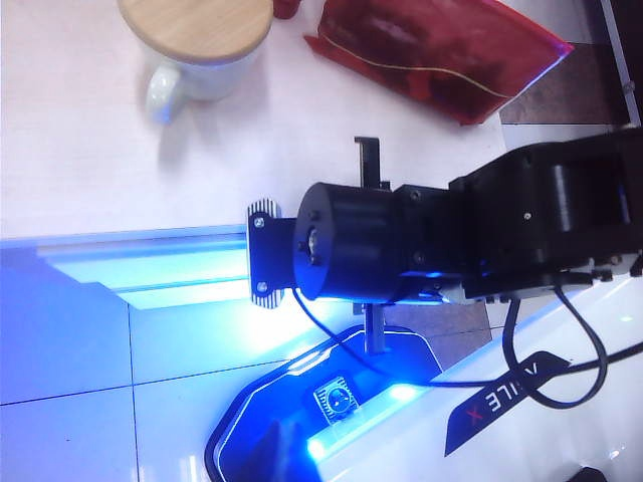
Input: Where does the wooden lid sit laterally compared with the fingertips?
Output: Left 86mm
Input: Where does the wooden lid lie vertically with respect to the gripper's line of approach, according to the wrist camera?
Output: Up 55mm
